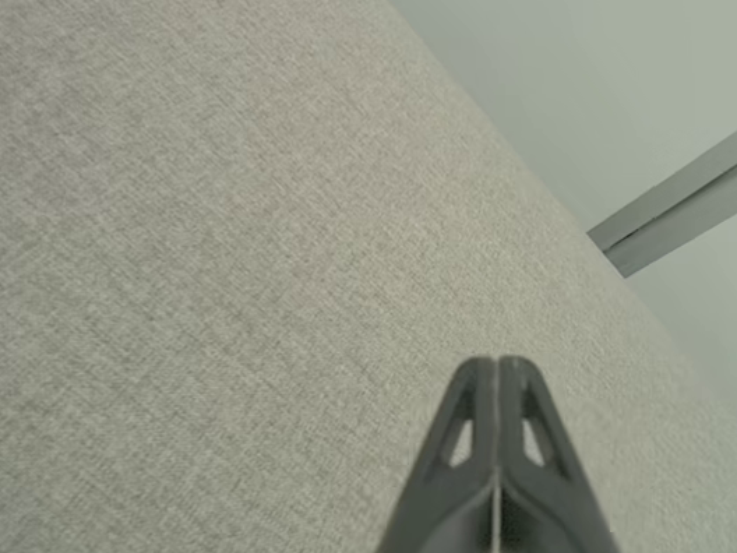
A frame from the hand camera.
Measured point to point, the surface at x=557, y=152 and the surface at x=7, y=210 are 61.9 centimeters apart.
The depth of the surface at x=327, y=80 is 30.3 centimeters.
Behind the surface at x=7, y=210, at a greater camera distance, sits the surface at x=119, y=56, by 5.2 centimeters.
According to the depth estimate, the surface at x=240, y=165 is 23.9 centimeters from the camera.
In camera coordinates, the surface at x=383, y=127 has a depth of 31.4 centimeters.
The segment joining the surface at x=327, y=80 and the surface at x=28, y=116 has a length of 13.5 centimeters.
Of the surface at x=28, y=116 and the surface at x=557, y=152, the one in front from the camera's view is the surface at x=28, y=116.
